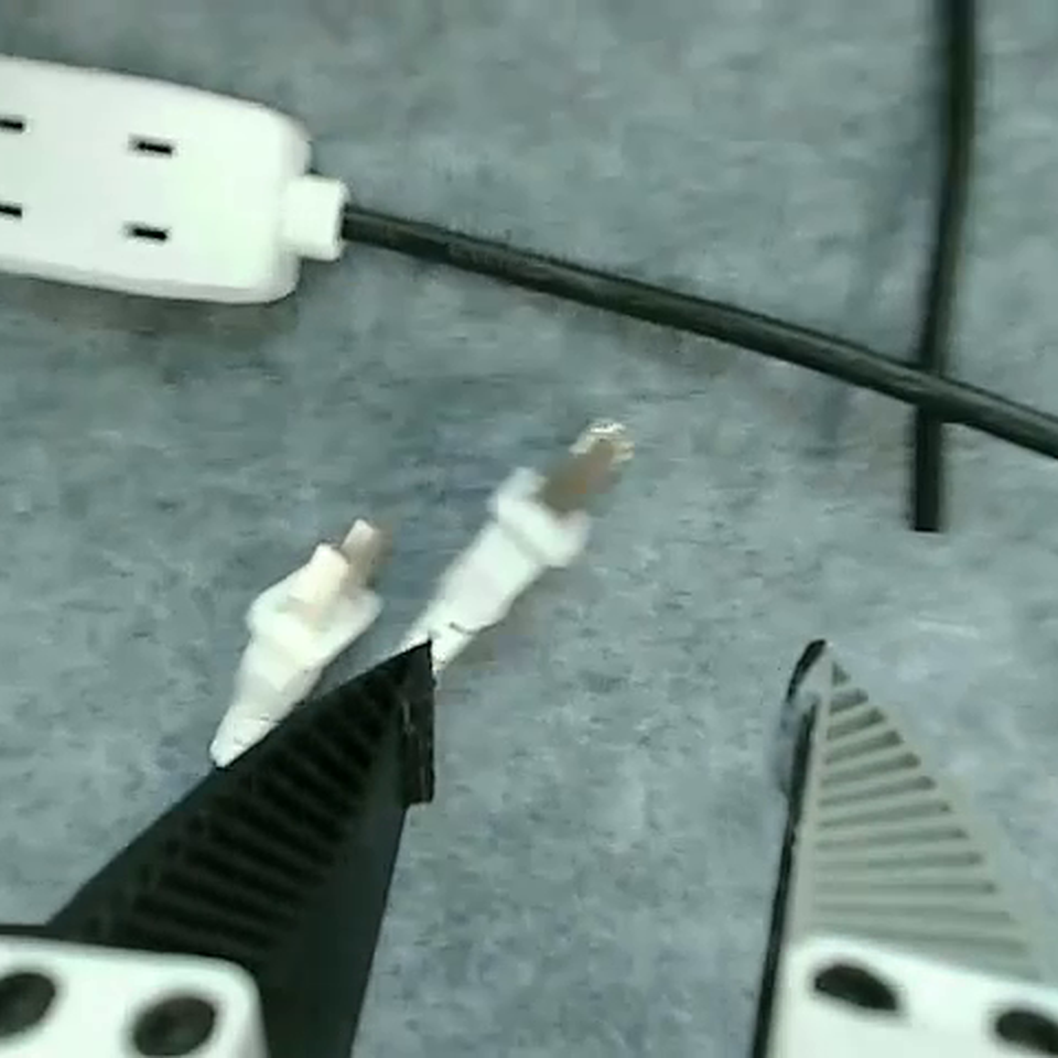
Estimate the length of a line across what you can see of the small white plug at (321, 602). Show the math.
Physical span ≈ 3.9 cm
Opposite edges: (231, 703), (383, 534)
Apparent span = sqrt((383 - 231)^2 + (703 - 534)^2) = 227 px
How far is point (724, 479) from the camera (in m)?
0.155
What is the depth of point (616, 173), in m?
0.146
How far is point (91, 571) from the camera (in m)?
0.179
